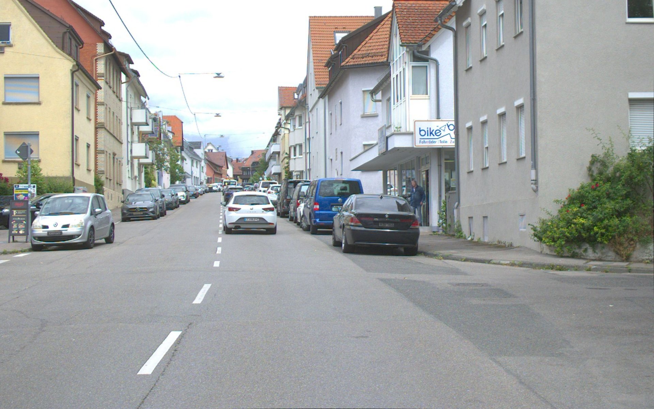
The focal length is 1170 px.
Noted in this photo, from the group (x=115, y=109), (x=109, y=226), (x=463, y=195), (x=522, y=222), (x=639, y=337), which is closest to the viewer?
(x=639, y=337)

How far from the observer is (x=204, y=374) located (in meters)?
9.76

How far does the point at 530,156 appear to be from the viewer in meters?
28.2

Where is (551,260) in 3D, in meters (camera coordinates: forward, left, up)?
(25.12, -4.89, -1.29)

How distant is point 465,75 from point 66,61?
2564cm

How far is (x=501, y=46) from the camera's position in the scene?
31.0 m

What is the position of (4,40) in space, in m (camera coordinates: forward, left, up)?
(59.21, 16.27, 8.04)

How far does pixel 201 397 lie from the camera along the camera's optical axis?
8649mm

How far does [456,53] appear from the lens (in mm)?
41454

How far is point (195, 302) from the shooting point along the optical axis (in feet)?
51.8

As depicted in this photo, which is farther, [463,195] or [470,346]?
[463,195]

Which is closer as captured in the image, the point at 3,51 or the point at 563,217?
the point at 563,217

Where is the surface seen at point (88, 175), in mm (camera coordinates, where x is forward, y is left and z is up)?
(61623, 12509, 1300)

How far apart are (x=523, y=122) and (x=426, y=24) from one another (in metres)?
14.4

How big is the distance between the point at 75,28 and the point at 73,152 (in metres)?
7.16

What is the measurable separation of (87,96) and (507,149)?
3719 centimetres

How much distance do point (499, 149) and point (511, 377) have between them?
72.1 feet

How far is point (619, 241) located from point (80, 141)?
39224 millimetres

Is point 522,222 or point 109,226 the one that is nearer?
point 522,222

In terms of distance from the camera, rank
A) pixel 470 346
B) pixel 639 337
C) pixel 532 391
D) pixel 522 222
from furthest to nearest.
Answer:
pixel 522 222, pixel 639 337, pixel 470 346, pixel 532 391

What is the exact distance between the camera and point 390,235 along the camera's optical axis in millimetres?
28303

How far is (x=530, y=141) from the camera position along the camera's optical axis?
28.2 meters

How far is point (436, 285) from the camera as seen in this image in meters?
19.1
